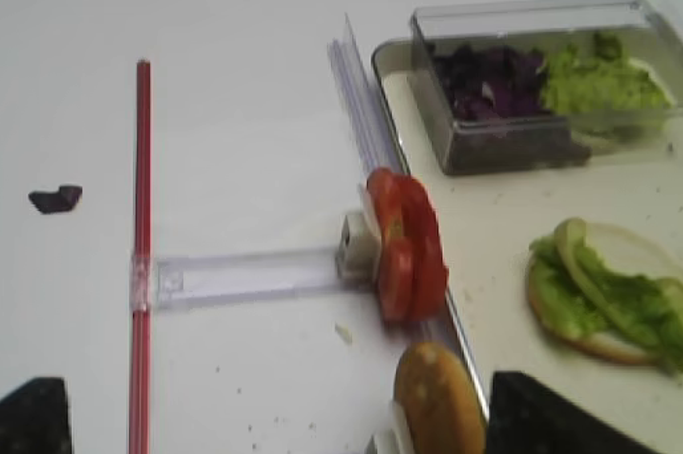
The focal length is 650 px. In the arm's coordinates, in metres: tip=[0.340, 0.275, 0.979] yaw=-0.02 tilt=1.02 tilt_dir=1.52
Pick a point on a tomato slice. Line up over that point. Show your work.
Tomato slice: pixel (396, 274)
Going straight down, the gripper lands: below the image
Error right in the image ≈ 0.077 m
Error up in the image ≈ 0.163 m
Image right, in the arm's axes = (cos(yaw), sin(yaw)) = (cos(-0.02), sin(-0.02)) = (1.000, -0.020)
Image up, in the arm's axes = (-sin(yaw), cos(yaw)) = (0.020, 1.000)
Move = error right · image right + error up · image up = 0.077 · (1.000, -0.020) + 0.163 · (0.020, 1.000) = (0.080, 0.161) m
Target = tip + move = (0.340, 0.275) + (0.080, 0.161) = (0.420, 0.436) m
Length of the move = √(0.080² + 0.161²) = 0.180 m
Lined up already (within 0.02 m)? 0.180 ≥ 0.02, so no
